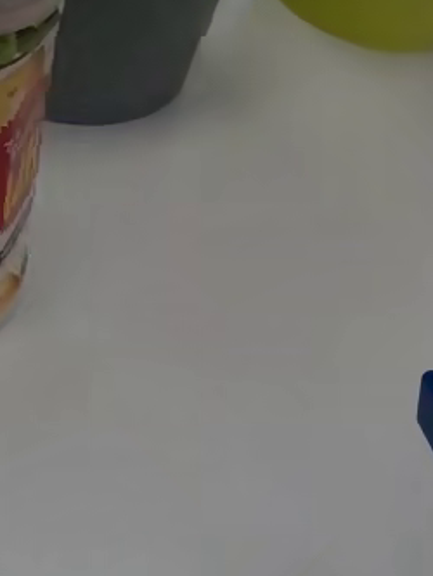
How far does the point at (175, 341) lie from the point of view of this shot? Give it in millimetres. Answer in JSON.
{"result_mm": 295}
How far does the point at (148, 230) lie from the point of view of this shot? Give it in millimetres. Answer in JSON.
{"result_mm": 329}
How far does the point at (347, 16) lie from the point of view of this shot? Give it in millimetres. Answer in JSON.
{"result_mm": 484}
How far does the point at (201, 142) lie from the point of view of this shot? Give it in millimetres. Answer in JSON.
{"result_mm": 381}
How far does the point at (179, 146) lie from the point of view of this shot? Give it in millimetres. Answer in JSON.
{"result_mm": 374}
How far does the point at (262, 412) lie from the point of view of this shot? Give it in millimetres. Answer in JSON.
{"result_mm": 285}
